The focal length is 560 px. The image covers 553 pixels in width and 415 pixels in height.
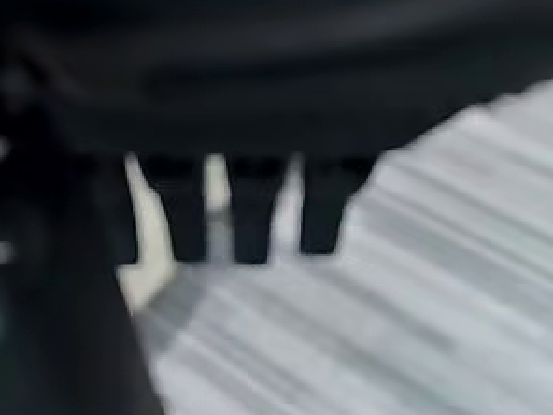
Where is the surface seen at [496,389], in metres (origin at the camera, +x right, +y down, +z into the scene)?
(0.276, 0.230, 0.701)

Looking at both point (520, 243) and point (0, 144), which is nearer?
point (0, 144)

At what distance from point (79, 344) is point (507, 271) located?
800mm

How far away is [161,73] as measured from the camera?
0.055 metres

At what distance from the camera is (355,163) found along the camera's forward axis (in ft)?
0.345

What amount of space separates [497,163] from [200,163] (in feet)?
2.802

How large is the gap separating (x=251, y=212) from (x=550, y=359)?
28.44 inches

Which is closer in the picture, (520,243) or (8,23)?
(8,23)

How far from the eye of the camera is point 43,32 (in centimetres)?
5.1

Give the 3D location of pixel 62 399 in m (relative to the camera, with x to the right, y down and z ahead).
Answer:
(-0.024, 0.022, 0.061)

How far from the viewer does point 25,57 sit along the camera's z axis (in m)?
0.053

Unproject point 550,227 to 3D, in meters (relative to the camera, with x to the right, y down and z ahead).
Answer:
(0.385, 0.031, 0.817)

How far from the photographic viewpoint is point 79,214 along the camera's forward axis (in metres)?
0.066

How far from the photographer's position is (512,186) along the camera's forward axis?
2.798 feet

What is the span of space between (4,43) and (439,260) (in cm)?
78.9

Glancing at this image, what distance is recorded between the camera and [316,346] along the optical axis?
2.415 ft

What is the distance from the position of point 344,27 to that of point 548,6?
0.059 feet

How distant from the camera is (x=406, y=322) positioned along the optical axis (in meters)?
0.751

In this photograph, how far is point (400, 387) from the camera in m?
0.705
